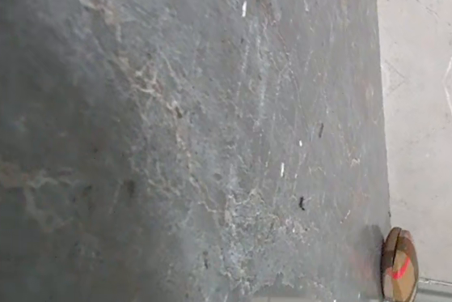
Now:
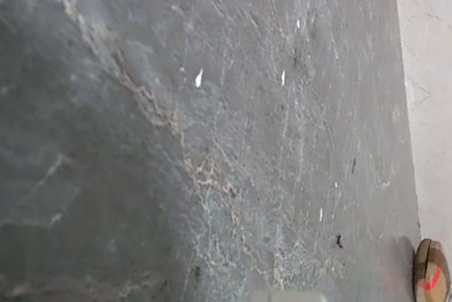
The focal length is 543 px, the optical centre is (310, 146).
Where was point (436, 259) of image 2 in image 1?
[405, 248]
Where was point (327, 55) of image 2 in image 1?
[295, 3]
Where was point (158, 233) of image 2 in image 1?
[83, 129]
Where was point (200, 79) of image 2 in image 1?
out of view
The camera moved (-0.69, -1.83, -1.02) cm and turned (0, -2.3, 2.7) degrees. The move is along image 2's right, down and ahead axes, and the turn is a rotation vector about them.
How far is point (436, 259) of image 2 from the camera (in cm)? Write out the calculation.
Same point in image 1: (405, 248)
Lens distortion: small, but non-square pixels can throw off triangulation
Depth by eye ≈ 60.8 cm
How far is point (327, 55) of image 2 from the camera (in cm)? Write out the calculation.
Same point in image 1: (295, 3)
Lens distortion: small, but non-square pixels can throw off triangulation
Depth by eye ≈ 23.7 cm
